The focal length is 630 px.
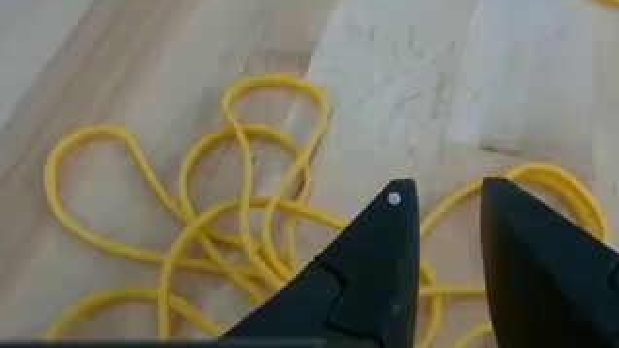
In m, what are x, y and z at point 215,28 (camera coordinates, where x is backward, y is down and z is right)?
(-0.208, -0.047, -0.030)

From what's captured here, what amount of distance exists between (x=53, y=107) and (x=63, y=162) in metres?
0.020

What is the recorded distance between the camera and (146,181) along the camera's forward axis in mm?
177

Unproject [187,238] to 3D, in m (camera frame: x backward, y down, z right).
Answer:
(-0.161, 0.015, -0.028)

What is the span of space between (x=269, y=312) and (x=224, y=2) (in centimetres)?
16.6

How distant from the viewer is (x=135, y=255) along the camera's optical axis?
0.538 feet

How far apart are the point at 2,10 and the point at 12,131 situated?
0.051 meters

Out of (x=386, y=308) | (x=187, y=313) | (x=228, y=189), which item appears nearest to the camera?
(x=386, y=308)

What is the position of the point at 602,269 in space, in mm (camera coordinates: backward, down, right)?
(-72, 11, 34)

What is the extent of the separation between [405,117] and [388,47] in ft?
0.094

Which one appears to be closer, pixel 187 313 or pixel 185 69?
pixel 187 313

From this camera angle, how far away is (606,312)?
0.207 ft

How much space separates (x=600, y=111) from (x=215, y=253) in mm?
121

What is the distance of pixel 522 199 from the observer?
0.095 meters

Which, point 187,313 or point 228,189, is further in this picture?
point 228,189

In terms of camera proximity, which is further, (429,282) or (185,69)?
(185,69)

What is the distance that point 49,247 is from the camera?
0.548 feet

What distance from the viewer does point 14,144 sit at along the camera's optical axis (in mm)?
184

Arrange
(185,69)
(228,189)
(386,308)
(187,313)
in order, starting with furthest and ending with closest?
(185,69)
(228,189)
(187,313)
(386,308)

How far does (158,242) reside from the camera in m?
0.167

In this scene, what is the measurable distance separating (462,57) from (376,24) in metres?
0.031

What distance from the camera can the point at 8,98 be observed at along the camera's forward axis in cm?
19.3

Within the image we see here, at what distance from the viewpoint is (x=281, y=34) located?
206 mm
